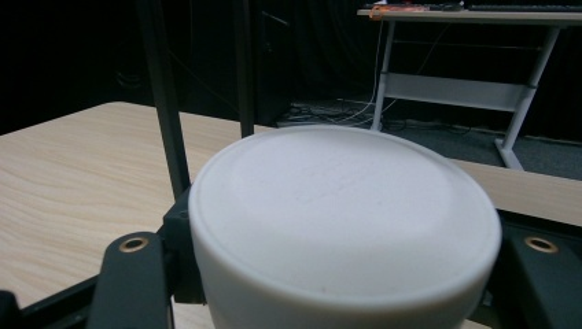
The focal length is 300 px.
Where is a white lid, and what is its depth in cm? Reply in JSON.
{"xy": [343, 211], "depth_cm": 7.1}
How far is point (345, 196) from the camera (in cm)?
7.5
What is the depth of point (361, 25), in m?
1.959
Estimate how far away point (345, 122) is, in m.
2.139
